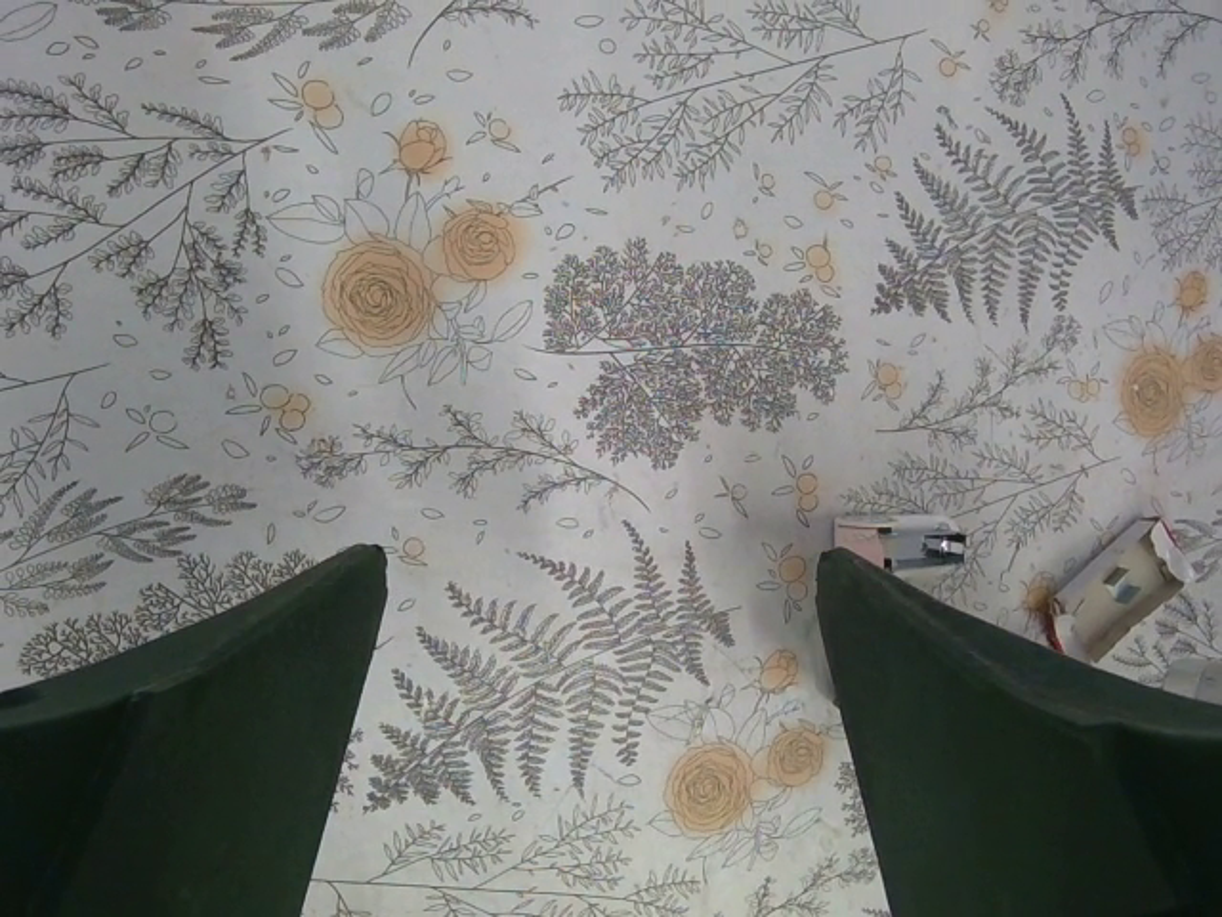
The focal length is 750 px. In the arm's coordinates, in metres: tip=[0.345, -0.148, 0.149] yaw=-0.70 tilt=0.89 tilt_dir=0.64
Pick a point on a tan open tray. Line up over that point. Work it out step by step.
Tan open tray: pixel (1127, 583)
Spot straight below the gripper: (503, 511)
Error right in the picture ≈ 0.307 m
Error up in the picture ≈ -0.042 m
Picture right, in the arm's axes = (cos(yaw), sin(yaw)) = (cos(-0.70), sin(-0.70)) = (0.765, -0.644)
Picture up, in the arm's axes = (-sin(yaw), cos(yaw)) = (0.644, 0.765)
Move = error right · picture right + error up · picture up = 0.307 · (0.765, -0.644) + (-0.042) · (0.644, 0.765) = (0.208, -0.230) m
Target = tip + move = (0.345, -0.148) + (0.208, -0.230) = (0.553, -0.378) m
Length of the move = √(0.208² + (-0.230)²) = 0.310 m
Lined up before the move (within 0.02 m)? 0.310 ≥ 0.02, so no
